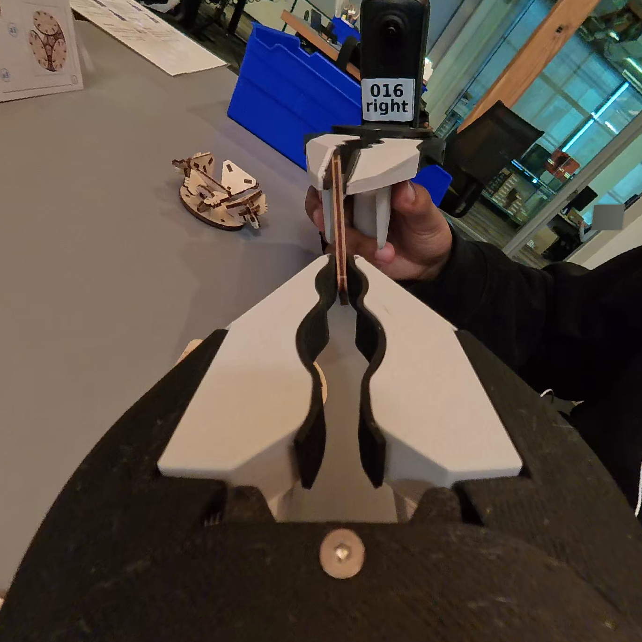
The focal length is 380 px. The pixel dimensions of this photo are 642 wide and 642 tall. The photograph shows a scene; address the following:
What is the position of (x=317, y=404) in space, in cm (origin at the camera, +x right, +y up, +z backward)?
(0.0, -1.7, -8.0)

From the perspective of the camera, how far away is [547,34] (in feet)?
6.940

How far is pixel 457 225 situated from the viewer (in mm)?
3847

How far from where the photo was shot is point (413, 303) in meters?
0.104

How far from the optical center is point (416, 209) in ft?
0.806

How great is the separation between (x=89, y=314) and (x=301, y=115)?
35.6 centimetres

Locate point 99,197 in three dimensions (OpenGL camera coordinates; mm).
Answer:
(-135, 78, -238)

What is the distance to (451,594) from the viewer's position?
0.157 ft

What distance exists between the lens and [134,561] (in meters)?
0.057

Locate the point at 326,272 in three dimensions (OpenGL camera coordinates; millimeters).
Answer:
(2, 17, -123)

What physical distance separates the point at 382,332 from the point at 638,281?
1.176 feet

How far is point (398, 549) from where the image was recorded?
52 mm

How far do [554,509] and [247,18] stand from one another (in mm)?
6264

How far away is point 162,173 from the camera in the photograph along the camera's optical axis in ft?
0.964

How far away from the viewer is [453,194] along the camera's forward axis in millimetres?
2102
